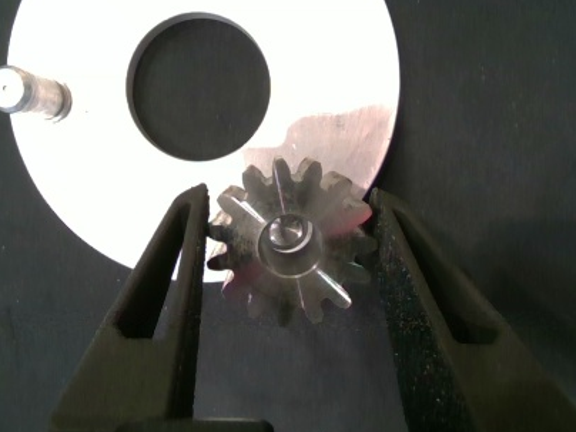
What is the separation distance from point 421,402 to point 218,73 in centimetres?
12.3

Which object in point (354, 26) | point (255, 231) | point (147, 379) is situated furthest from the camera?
point (354, 26)

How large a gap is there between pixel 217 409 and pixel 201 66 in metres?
0.132

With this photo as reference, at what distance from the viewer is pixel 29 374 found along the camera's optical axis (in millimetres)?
177

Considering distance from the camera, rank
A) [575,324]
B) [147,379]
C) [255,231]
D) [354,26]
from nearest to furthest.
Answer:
[147,379], [255,231], [354,26], [575,324]

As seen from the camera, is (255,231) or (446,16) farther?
(446,16)

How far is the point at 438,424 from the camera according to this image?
0.080m

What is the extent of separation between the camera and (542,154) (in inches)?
6.77

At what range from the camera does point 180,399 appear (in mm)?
70

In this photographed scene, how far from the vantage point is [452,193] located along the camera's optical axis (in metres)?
0.173

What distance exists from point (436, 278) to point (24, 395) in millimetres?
170

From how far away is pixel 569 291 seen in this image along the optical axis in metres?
0.179

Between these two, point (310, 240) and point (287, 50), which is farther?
point (287, 50)

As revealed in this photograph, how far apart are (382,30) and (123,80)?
8.9 centimetres

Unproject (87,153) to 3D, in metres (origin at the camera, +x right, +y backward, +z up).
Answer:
(-0.071, -0.159, 0.022)

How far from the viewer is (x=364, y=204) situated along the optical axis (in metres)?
0.119

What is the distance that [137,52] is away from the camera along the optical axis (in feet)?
0.512

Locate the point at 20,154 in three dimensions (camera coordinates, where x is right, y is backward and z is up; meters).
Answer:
(-0.100, -0.165, 0.023)

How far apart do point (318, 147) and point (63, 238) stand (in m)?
0.101

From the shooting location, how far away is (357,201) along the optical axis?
0.118m

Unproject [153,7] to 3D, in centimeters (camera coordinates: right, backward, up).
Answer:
(-4.6, -15.3, 7.1)

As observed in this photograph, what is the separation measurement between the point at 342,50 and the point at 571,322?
131 mm

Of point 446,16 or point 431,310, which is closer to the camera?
point 431,310
